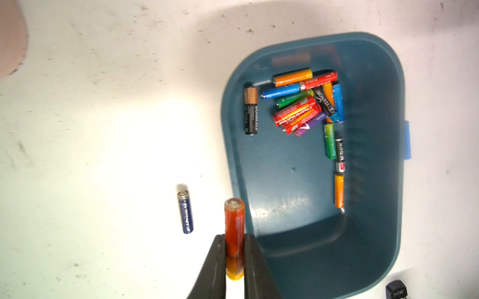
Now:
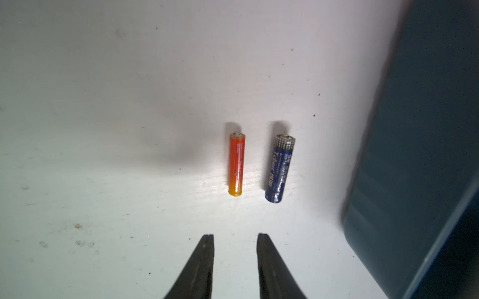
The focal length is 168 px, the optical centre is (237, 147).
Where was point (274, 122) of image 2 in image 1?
[176, 185]
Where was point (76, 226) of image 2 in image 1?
[75, 264]
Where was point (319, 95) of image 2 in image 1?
[198, 165]
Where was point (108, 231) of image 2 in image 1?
[93, 265]
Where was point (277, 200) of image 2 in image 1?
[188, 231]
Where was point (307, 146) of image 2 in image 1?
[203, 194]
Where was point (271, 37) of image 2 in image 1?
[159, 145]
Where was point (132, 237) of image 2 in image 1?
[107, 268]
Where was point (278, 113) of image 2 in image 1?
[177, 179]
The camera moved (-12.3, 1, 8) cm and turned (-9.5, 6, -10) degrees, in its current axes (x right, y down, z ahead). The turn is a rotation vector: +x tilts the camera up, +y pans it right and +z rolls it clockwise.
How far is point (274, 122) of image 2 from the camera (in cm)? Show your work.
Same point in image 1: (176, 185)
Lens distortion: small
Corrected for the turn = (176, 185) rotated by (9.5, -6, 10) degrees = (153, 145)
Disparity in x = 153 - 274 = -121 px
Pixels from centre = 153 - 237 = -84 px
Depth = (focal length * move right - pixels from centre * move ahead) / disparity = (168 * (-12.3) - (-84) * 8) / (-121) = (-2066.4 - (-672)) / (-121) = -1394.4 / (-121) = 11.5 cm
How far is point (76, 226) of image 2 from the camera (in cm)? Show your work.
Same point in image 1: (75, 264)
Lens distortion: small, but non-square pixels can throw off triangulation
Depth by eye ~ 11.8 cm
